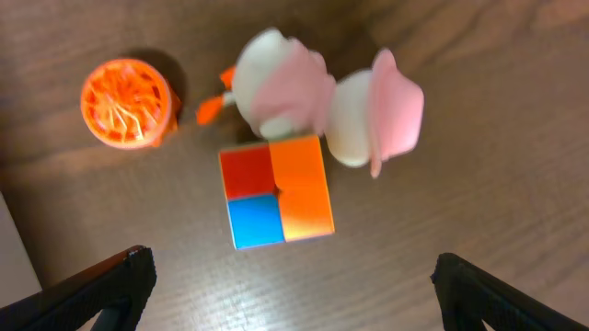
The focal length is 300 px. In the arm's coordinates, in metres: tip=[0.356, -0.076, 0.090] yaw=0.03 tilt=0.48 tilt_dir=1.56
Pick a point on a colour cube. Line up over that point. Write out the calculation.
Colour cube: at (277, 193)
Where the gripper would land: (290, 241)
Offset right in the image ~ -0.006 m
Offset up in the image ~ 0.023 m
Image right, in the arm's axes = (cos(yaw), sin(yaw)) = (cos(0.03), sin(0.03)) = (1.000, 0.030)
Image up, in the arm's axes = (-sin(yaw), cos(yaw)) = (-0.030, 1.000)
Move = offset right * image right + offset up * image up = -0.006 * (1.000, 0.030) + 0.023 * (-0.030, 1.000) = (-0.007, 0.023) m
New position = tip + move = (0.356, -0.076) + (-0.007, 0.023) = (0.349, -0.053) m
Distance to move = sqrt((-0.007)**2 + 0.023**2) = 0.024 m
Lined up already (within 0.02 m)? 0.024 >= 0.02, so no
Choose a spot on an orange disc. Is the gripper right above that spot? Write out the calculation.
Orange disc: at (130, 97)
Where the gripper would land: (290, 241)
Offset right in the image ~ -0.092 m
Offset up in the image ~ 0.076 m
Image right, in the arm's axes = (cos(yaw), sin(yaw)) = (cos(0.03), sin(0.03)) = (1.000, 0.030)
Image up, in the arm's axes = (-sin(yaw), cos(yaw)) = (-0.030, 1.000)
Move = offset right * image right + offset up * image up = -0.092 * (1.000, 0.030) + 0.076 * (-0.030, 1.000) = (-0.094, 0.073) m
New position = tip + move = (0.356, -0.076) + (-0.094, 0.073) = (0.262, -0.003) m
Distance to move = sqrt((-0.094)**2 + 0.073**2) = 0.119 m
Lined up (within 0.02 m)? 0.119 >= 0.02, so no
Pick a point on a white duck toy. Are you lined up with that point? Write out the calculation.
White duck toy: at (364, 111)
Where the gripper would land: (290, 241)
Offset right in the image ~ 0.037 m
Offset up in the image ~ 0.063 m
Image right, in the arm's axes = (cos(yaw), sin(yaw)) = (cos(0.03), sin(0.03)) = (1.000, 0.030)
Image up, in the arm's axes = (-sin(yaw), cos(yaw)) = (-0.030, 1.000)
Move = offset right * image right + offset up * image up = 0.037 * (1.000, 0.030) + 0.063 * (-0.030, 1.000) = (0.035, 0.064) m
New position = tip + move = (0.356, -0.076) + (0.035, 0.064) = (0.391, -0.012) m
Distance to move = sqrt(0.035**2 + 0.064**2) = 0.073 m
Lined up (within 0.02 m)? 0.073 >= 0.02, so no
